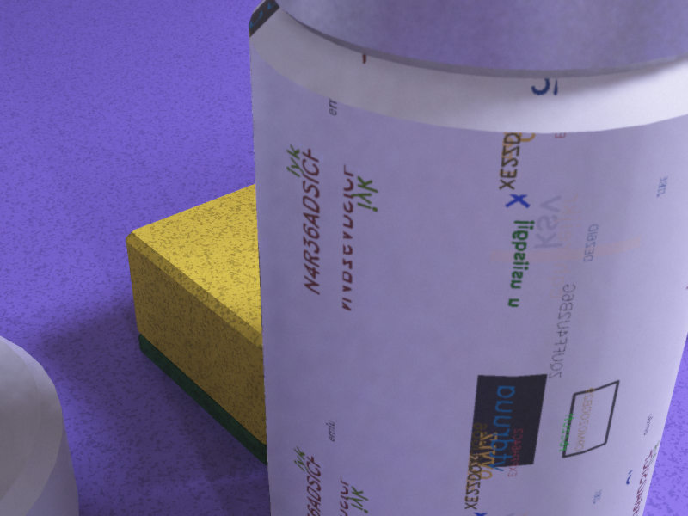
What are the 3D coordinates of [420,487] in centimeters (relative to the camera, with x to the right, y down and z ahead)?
(1.2, 3.6, 15.9)

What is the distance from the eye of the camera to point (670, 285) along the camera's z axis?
14.7 centimetres

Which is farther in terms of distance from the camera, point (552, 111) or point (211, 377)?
point (211, 377)

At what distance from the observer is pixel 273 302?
16.5 cm

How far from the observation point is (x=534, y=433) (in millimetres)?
151

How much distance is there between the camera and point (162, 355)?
278 mm

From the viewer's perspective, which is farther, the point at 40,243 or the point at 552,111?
the point at 40,243

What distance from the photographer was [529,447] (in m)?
0.15

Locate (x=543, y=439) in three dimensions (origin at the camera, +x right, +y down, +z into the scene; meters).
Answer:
(0.030, 0.027, 0.152)

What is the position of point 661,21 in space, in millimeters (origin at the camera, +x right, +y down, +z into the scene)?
(39, -29, 122)

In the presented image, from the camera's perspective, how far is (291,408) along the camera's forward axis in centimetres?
17.1

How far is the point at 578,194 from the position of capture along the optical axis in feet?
0.42

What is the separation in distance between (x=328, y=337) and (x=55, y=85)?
1.087ft

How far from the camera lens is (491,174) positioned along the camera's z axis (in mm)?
127

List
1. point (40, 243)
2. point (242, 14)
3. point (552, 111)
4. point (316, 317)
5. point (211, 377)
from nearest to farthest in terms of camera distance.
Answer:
point (552, 111)
point (316, 317)
point (211, 377)
point (40, 243)
point (242, 14)

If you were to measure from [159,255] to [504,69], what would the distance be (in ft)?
0.50

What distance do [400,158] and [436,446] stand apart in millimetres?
49

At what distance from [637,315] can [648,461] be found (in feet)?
0.13

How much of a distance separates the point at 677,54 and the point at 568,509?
76mm

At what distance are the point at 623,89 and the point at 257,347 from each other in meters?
0.12

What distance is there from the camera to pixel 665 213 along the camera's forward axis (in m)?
0.14

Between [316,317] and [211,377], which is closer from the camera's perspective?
[316,317]

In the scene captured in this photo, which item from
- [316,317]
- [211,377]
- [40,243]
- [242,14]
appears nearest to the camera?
[316,317]
